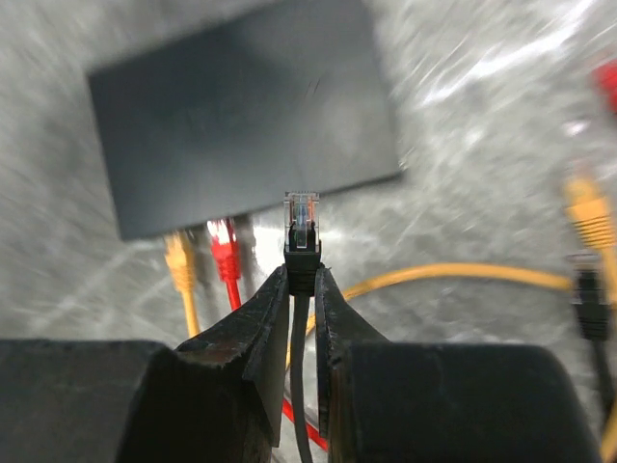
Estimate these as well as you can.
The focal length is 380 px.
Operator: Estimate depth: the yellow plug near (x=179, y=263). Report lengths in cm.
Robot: 21.1 cm.
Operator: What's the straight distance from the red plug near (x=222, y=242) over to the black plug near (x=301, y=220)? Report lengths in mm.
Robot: 89 mm.
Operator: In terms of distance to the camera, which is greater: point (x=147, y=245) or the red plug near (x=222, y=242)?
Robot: Point (x=147, y=245).
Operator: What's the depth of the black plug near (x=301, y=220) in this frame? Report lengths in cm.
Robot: 13.1 cm.
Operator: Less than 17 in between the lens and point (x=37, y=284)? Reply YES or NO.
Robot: YES.
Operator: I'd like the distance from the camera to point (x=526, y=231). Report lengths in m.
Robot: 0.188 m.
